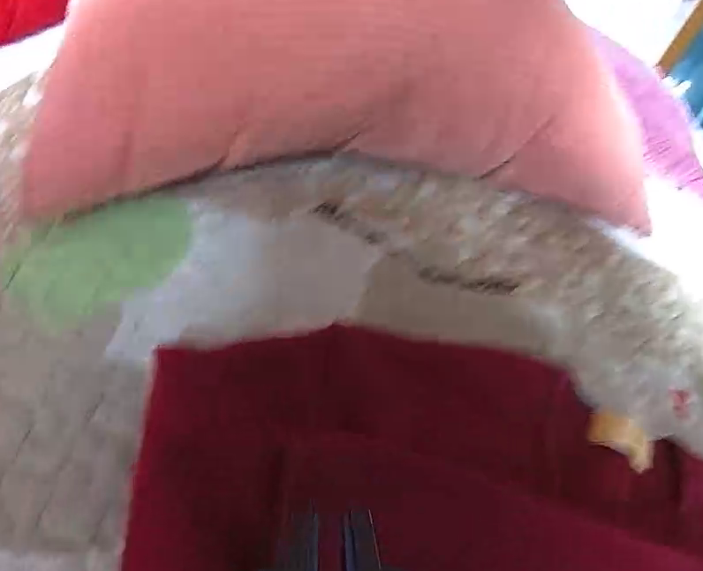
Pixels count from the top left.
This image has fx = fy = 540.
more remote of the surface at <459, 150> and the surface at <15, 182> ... surface at <459, 150>
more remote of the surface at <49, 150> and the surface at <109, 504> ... surface at <49, 150>
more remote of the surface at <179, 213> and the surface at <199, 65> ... surface at <179, 213>
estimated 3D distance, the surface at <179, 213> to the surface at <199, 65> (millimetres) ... 74
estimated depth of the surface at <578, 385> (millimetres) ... 271
